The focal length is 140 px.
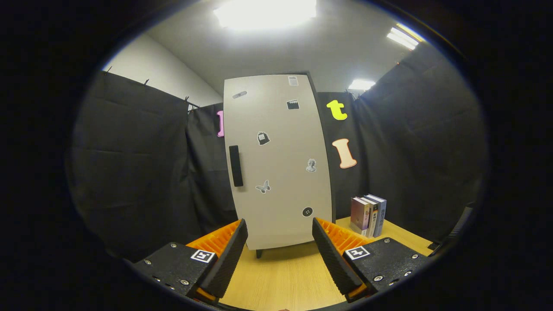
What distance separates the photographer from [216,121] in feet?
3.872

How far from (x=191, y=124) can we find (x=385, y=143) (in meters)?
1.663

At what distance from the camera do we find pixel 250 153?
465 mm

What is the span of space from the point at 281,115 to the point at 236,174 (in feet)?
0.902

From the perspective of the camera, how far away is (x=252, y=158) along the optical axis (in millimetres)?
465

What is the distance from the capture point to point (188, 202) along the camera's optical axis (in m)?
0.917

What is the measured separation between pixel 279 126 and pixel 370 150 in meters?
0.871

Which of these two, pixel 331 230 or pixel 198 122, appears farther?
pixel 198 122

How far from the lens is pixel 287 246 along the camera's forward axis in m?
0.595

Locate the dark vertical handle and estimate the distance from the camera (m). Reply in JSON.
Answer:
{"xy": [235, 165], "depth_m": 0.443}

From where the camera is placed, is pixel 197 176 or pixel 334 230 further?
pixel 197 176

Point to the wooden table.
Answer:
(281, 276)

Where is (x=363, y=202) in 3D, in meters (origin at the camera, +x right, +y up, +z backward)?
(0.384, -0.220, -0.552)

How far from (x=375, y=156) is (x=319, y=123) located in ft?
2.464

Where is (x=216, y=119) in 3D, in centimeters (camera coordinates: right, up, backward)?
(-60.4, 45.6, -118.6)

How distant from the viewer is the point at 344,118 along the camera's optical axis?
44.00 inches

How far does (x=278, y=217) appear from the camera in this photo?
454 mm

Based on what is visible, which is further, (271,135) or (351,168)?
(351,168)

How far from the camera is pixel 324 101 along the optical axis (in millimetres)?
1139
